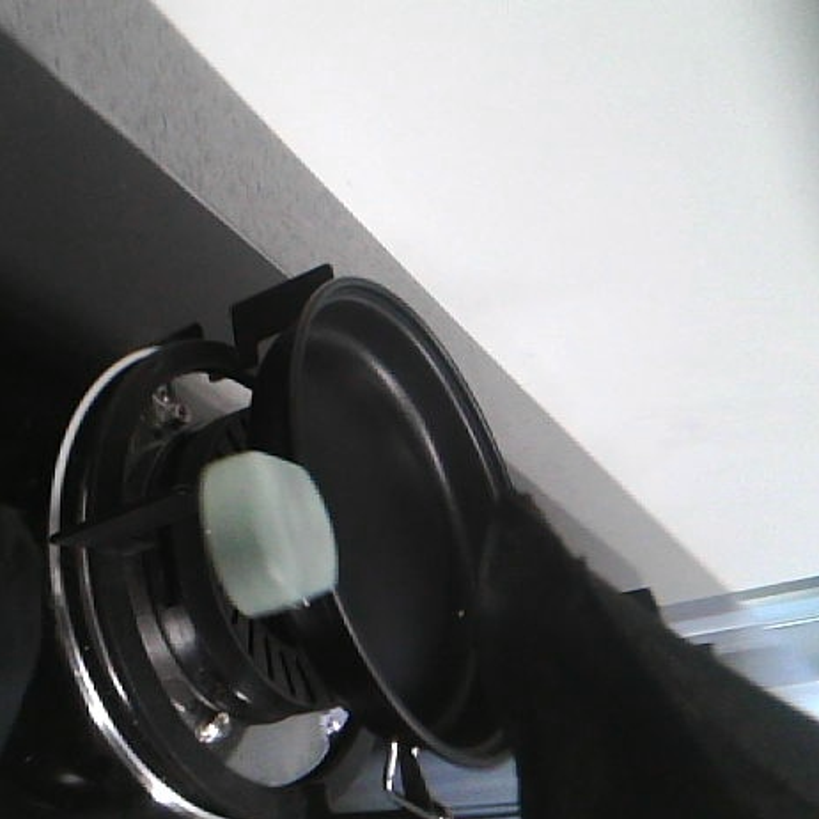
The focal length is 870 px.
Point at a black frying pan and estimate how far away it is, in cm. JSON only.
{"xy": [362, 399], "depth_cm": 34.1}
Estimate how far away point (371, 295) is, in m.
0.33
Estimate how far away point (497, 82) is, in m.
0.46
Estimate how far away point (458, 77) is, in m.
0.46
